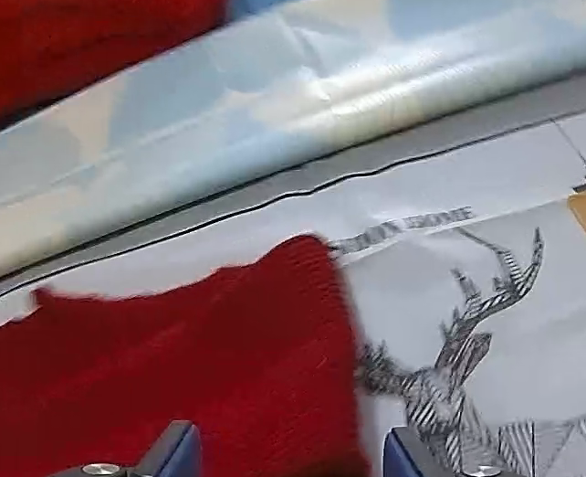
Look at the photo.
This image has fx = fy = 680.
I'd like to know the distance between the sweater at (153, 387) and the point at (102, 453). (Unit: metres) ~0.050 metres
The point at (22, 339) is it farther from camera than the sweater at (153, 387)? yes
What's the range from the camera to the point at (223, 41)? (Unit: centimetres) ~70.3 centimetres
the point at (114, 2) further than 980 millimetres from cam no
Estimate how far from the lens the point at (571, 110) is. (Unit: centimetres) ~48.5 centimetres
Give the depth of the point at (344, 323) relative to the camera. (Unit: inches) ~14.8 inches
